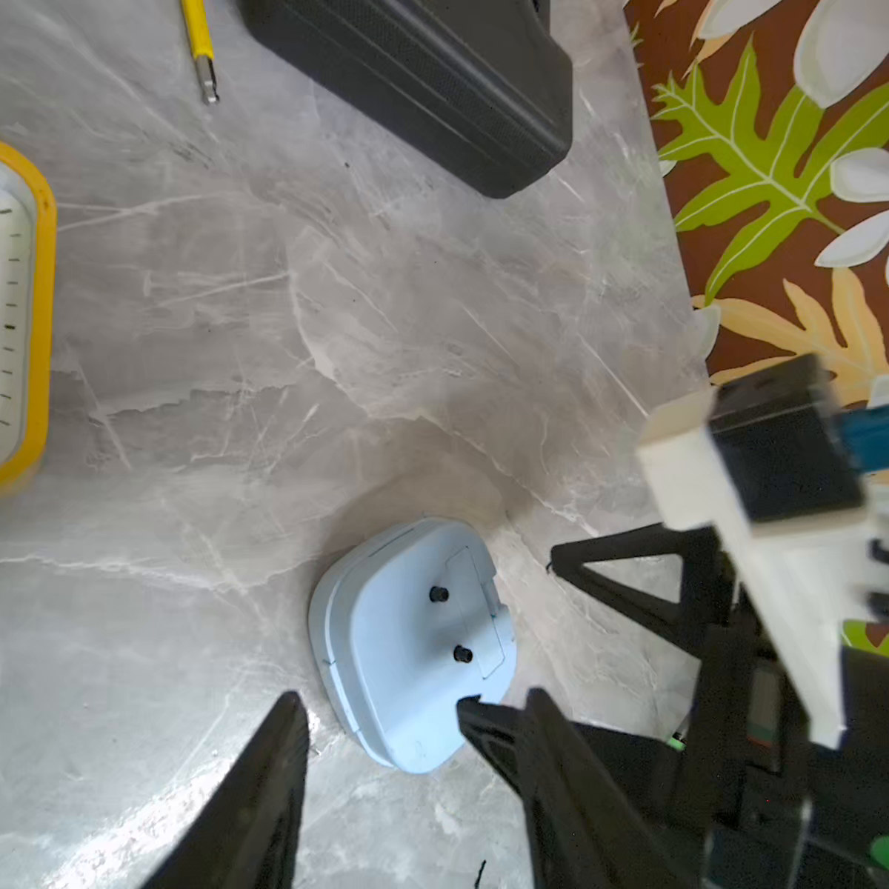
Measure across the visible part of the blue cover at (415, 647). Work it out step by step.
Real span ≈ 9.6 cm
Opposite edges: (323, 679), (510, 615)
Span in pixels = √((510 - 323)² + (679 - 615)²) = 198 px
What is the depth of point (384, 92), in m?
0.265
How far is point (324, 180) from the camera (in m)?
0.264
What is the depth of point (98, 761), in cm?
17.5
